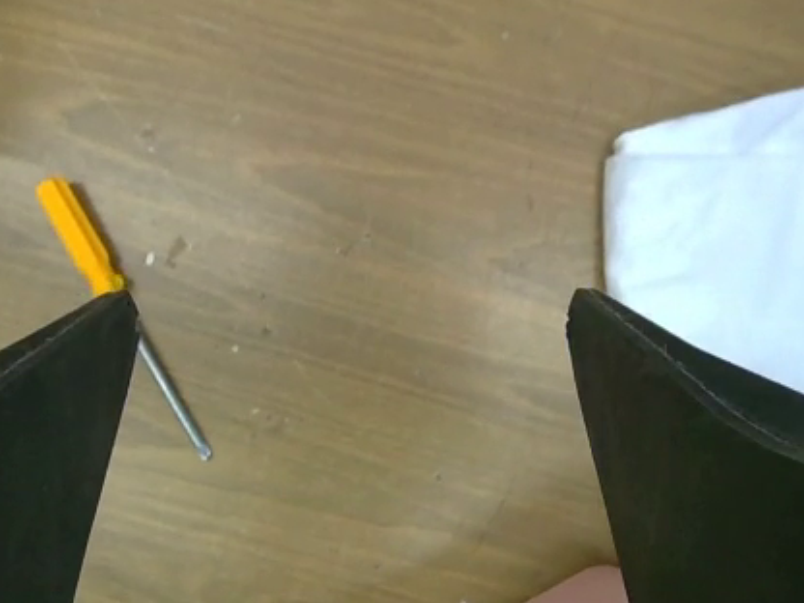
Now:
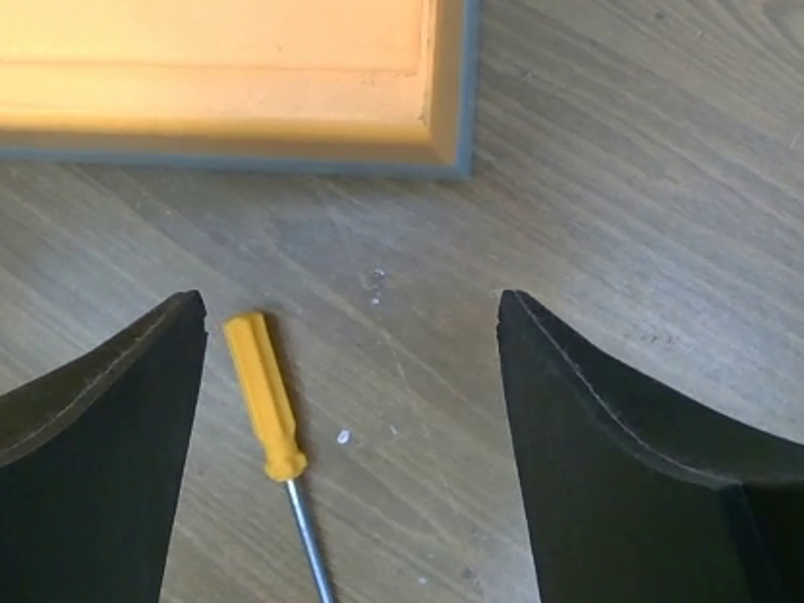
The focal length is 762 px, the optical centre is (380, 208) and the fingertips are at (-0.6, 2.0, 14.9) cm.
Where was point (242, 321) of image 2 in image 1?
[48, 184]
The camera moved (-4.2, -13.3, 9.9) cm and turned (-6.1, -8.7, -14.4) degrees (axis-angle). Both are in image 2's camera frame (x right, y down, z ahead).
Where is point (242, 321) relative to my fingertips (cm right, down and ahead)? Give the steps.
In image 1: (48, 184)
Lens distortion: small
With the camera's turn undone = (48, 184) rotated by (6.1, 8.7, 14.4) degrees = (199, 41)
Parallax in y = 41 - 321 = -280 px
Pixels from centre = 41 - 208 = -167 px
Depth = (focal length * move down - pixels from centre * move ahead) / parallax = (762 * (-13.3) - (-167) * 9.9) / (-280) = (-10134.6 - (-1653.3)) / (-280) = -8481.3 / (-280) = 30.3 cm
Right of the camera = (x - centre x) * depth / focal length = (242 - 380) * 30.3 / 762 = -5.5 cm
Down from the camera = (y - centre y) * depth / focal length = (321 - 208) * 30.3 / 762 = 4.5 cm
Offset = (right, down, depth) - fingertips = (-5.5, 4.5, 30.3) - (-0.6, 2.0, 14.9) = (-4.9, 2.5, 15.4) cm
Between the fingers? no
